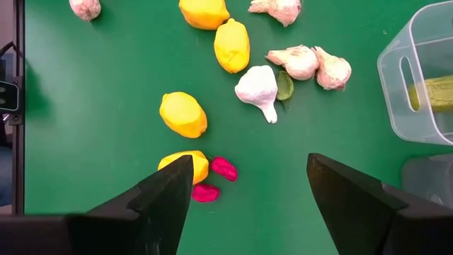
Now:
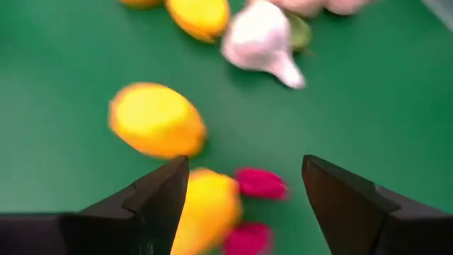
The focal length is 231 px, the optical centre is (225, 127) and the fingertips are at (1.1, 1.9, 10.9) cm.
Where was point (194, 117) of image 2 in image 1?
[202, 122]
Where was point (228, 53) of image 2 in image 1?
[236, 89]
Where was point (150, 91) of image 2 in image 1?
[183, 100]
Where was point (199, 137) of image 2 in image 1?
[201, 132]
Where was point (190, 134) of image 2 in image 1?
[196, 130]
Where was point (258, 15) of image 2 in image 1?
[259, 77]
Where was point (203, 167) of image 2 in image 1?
[197, 150]
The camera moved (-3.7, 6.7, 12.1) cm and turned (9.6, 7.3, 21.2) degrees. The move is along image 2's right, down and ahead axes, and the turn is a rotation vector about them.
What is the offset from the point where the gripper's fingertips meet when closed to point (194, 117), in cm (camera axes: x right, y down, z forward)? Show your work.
Match in image 1: (202, 122)
Lens distortion: small
Without the rotation = (202, 122) rotated by (-9.6, -7.3, -21.2) degrees = (179, 175)
Shift in y = 175 - 117 = 58 px
Pixels from centre = 175 - 127 = 48 px
Depth = (focal length × move down - pixels from centre × move ahead) / shift = (231 × 6.7 - 48 × 12.1) / 58 = (1547.7 - 580.8) / 58 = 966.9 / 58 = 16.7 cm
Right of the camera = (x - centre x) × depth / focal length = (194 - 225) × 16.7 / 231 = -2.2 cm
Down from the camera = (y - centre y) × depth / focal length = (117 - 127) × 16.7 / 231 = -0.7 cm
From the fingertips = (right, down, depth) - fingertips = (-2.2, -0.7, 16.7) - (1.1, 1.9, 10.9) = (-3.3, -2.6, 5.8) cm
Between the fingers? no
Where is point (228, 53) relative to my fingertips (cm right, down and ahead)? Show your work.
Match in image 1: (236, 89)
Lens distortion: small
Without the rotation = (236, 89) rotated by (-9.6, -7.3, -21.2) degrees = (200, 131)
Shift in y = 131 - 53 = 78 px
Pixels from centre = 131 - 127 = 4 px
Depth = (focal length × move down - pixels from centre × move ahead) / shift = (231 × 6.7 - 4 × 12.1) / 78 = (1547.7 - 48.4) / 78 = 1499.3 / 78 = 19.2 cm
Right of the camera = (x - centre x) × depth / focal length = (228 - 225) × 19.2 / 231 = 0.2 cm
Down from the camera = (y - centre y) × depth / focal length = (53 - 127) × 19.2 / 231 = -6.2 cm
From the fingertips = (right, down, depth) - fingertips = (0.2, -6.2, 19.2) - (1.1, 1.9, 10.9) = (-0.9, -8.1, 8.3) cm
Between the fingers? no
